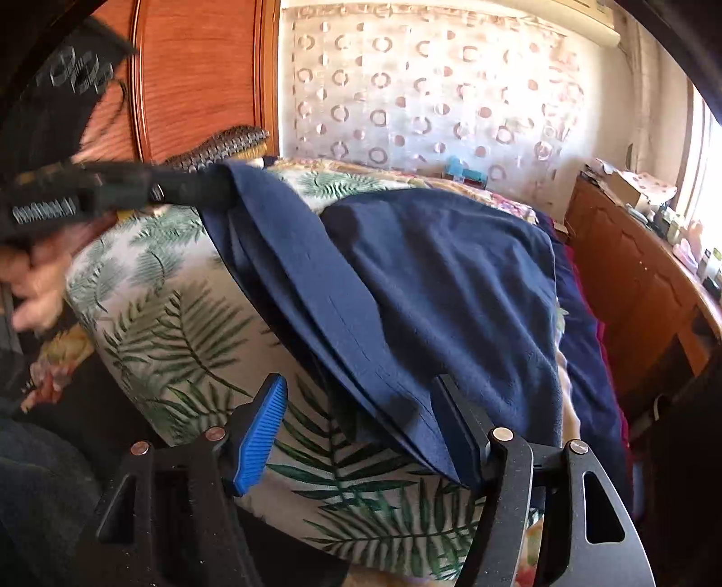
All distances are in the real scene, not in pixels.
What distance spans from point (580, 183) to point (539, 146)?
38.9cm

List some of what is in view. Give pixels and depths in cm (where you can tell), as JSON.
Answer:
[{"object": "wooden cabinet", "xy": [632, 279]}, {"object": "wooden wardrobe", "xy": [198, 76]}, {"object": "palm-leaf bedsheet", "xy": [181, 325]}, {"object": "patterned pillow", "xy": [221, 144], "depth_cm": 46.7}, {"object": "navy fleece cloth", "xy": [451, 289]}]

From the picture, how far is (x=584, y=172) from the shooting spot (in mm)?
1348

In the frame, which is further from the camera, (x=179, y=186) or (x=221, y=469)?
(x=179, y=186)

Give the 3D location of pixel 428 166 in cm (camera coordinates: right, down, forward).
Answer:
(52.2, -108.4, 187.1)

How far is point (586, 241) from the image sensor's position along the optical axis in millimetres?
1335

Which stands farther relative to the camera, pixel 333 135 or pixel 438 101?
pixel 333 135

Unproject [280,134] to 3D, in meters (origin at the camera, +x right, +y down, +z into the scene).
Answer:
(-0.657, -1.551, 2.065)

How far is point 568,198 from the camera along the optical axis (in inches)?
61.38

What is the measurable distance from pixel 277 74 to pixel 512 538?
267.8 cm

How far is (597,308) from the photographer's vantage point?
114.8 cm

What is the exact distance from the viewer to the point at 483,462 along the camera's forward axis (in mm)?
67

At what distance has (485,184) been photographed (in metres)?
1.685

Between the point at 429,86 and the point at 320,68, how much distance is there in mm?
842

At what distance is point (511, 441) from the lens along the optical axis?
0.068 m

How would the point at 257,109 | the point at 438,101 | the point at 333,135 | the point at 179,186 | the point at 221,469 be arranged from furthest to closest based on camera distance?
the point at 333,135 > the point at 438,101 > the point at 257,109 > the point at 179,186 > the point at 221,469

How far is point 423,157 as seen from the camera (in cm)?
184.0

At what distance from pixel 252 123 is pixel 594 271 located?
1.997 meters
